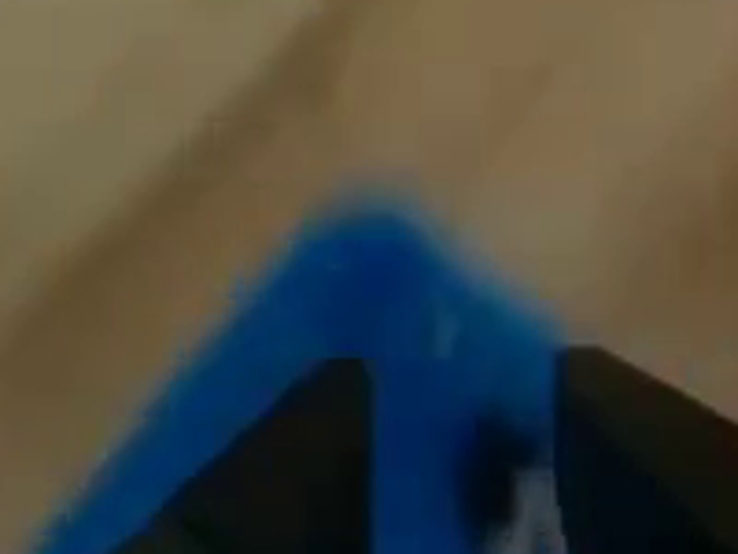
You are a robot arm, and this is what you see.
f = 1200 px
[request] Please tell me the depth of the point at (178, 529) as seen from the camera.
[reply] Approx. 7.1 centimetres.
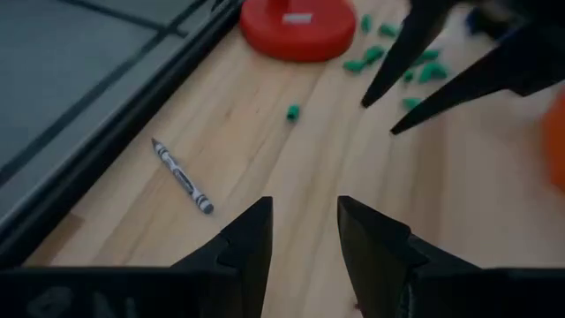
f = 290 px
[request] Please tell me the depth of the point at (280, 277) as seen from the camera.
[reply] Approx. 20.2 centimetres.
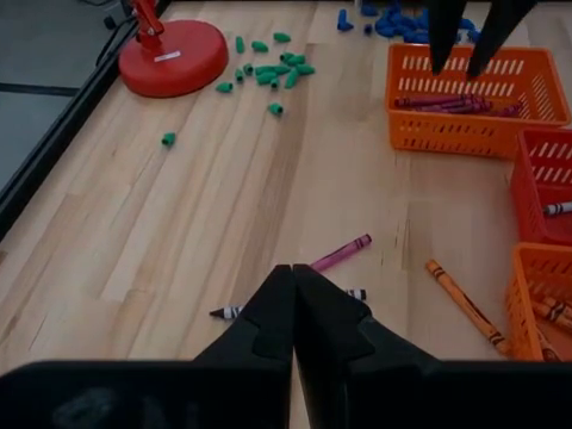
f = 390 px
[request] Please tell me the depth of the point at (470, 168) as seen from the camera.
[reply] Approx. 38.4 centimetres.
